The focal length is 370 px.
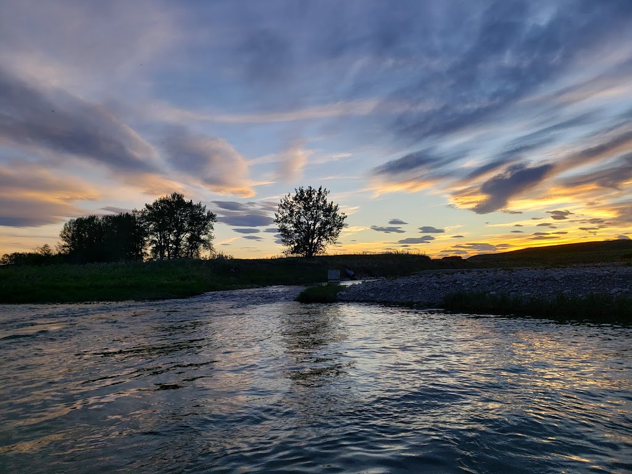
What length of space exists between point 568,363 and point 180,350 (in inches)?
509

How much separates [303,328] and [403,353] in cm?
738

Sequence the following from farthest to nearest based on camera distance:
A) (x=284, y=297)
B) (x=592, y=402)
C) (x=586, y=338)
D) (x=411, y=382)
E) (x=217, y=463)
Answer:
(x=284, y=297), (x=586, y=338), (x=411, y=382), (x=592, y=402), (x=217, y=463)

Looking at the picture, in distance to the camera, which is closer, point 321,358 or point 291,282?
point 321,358

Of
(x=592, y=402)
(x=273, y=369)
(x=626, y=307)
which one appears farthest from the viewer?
(x=626, y=307)

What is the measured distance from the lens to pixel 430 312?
2322 cm

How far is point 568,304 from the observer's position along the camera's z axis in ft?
67.7

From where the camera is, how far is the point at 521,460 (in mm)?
5594

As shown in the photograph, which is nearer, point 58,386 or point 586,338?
point 58,386

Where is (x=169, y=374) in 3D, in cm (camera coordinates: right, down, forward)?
(-429, 402, 1078)

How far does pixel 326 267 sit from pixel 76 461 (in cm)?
6378

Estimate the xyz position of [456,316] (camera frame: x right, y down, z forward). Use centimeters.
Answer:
(803, 457, 2106)

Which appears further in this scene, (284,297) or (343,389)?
(284,297)

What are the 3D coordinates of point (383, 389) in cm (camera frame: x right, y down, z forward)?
(166, 374, 905)

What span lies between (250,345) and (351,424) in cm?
830

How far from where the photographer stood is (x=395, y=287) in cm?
3234

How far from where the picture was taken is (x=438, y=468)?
17.7 feet

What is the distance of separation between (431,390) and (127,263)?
62.1 metres

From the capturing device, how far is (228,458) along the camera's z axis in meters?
5.77

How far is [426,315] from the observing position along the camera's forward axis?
22.2m

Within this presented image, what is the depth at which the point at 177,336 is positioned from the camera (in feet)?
55.5

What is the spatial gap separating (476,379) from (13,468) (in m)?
9.60

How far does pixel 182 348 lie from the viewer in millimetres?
14383
